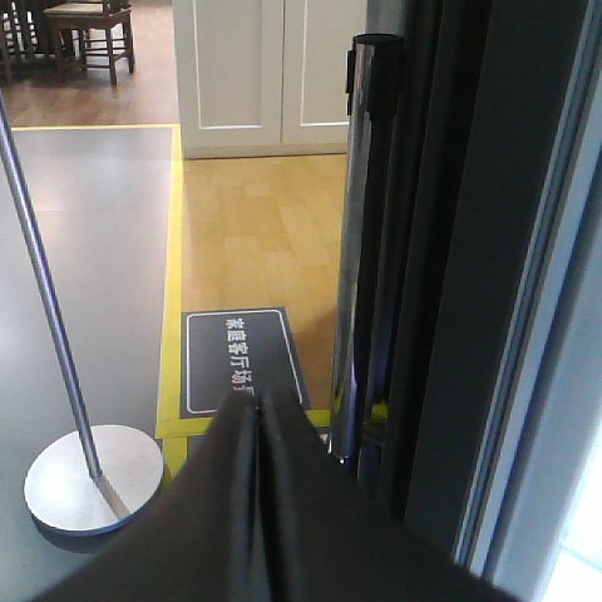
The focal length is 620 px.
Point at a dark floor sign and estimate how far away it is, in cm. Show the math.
Pixel: (237, 350)
Edge pixels: (181, 365), (297, 358)
Size in the image = √((297 − 181)² + (365 − 358)²) = 116 px
True size ≈ 30.6 cm
Depth = focal length × true size / size in the image = 620 × 30.6 / 116 = 163.6 cm
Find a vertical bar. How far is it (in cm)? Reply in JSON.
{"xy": [48, 301], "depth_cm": 104.2}
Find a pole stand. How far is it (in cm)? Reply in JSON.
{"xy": [70, 502], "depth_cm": 120.9}
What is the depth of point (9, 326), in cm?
181.1
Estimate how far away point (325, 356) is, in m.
1.665
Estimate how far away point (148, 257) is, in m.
2.159
